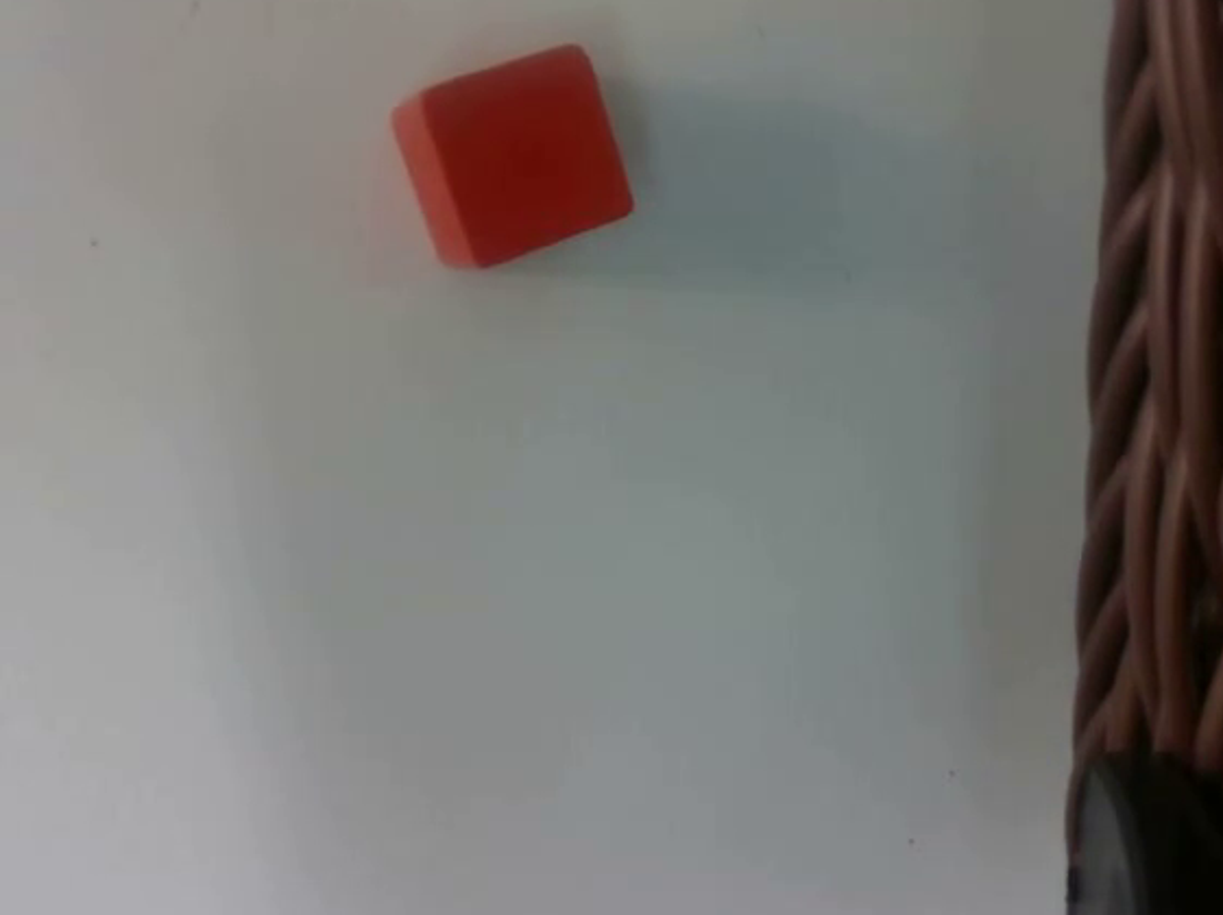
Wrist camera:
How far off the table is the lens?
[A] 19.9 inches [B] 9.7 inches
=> [B] 9.7 inches
